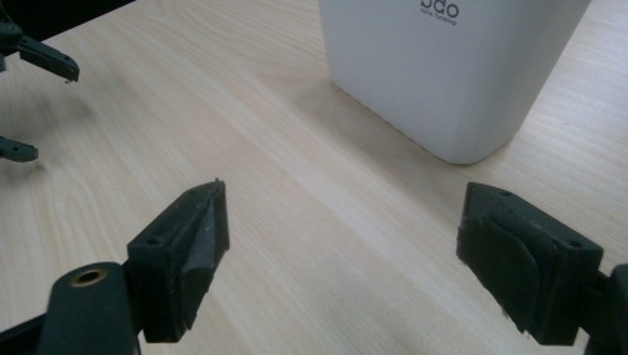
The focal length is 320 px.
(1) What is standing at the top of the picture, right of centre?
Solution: A white bin or container
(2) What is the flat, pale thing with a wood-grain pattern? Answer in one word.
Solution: Table
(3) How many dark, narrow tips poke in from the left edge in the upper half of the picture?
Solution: Two tips
(4) If you stretched a string from the spot at pixel 451,67 straight to the spot at pixel 86,198, how long would it be? Roughly is fine.
Solution: Approx. 25 centimeters
(5) Is the spot at pixel 588,48 farther from the camera than the spot at pixel 411,145, or is it the other way around?
Solution: The spot at pixel 588,48
(6) Tell me whether the spot at pixel 451,67 is closer to the camera than the spot at pixel 427,119.
Solution: Yep
